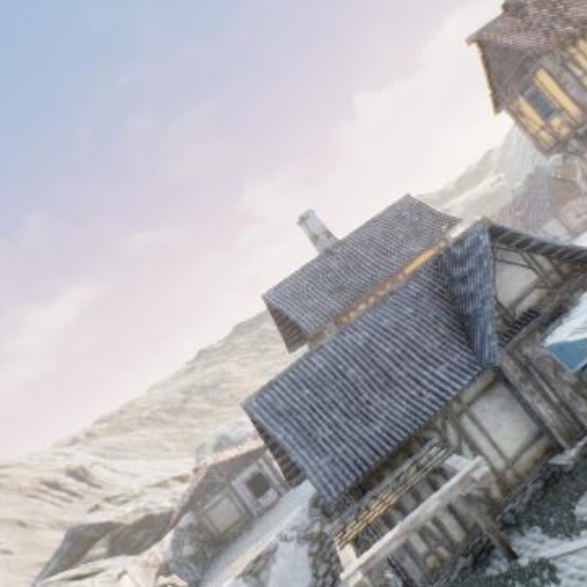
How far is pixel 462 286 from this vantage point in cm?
1484

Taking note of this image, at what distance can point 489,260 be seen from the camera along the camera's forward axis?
1365cm

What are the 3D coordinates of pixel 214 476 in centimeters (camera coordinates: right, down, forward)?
(-508, 1186, 3416)

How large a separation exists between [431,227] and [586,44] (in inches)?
398

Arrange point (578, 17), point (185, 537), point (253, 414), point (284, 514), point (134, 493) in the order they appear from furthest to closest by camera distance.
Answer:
point (134, 493), point (185, 537), point (284, 514), point (578, 17), point (253, 414)

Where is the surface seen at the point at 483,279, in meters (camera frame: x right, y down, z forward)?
(5.05, -0.37, 13.73)

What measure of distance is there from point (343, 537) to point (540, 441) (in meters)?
6.41

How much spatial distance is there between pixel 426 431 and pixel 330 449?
98.6 inches

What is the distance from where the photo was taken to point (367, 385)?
14.2 m

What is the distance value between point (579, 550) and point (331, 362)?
7.16m

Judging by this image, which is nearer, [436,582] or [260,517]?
[436,582]

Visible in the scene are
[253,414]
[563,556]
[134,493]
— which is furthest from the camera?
[134,493]

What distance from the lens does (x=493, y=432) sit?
44.4 ft

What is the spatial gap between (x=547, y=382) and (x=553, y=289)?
280 cm

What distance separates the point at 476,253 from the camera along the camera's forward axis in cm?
1414

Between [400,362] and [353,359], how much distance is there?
1340mm

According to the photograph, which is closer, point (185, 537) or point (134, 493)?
point (185, 537)

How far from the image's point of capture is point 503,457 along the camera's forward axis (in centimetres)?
1339

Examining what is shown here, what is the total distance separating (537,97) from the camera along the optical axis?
21.8 m

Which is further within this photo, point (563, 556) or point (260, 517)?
point (260, 517)

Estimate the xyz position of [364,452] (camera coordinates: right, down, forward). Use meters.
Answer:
(1.73, 3.83, 12.65)

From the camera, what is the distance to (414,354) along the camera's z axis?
1451cm

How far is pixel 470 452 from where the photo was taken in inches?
524
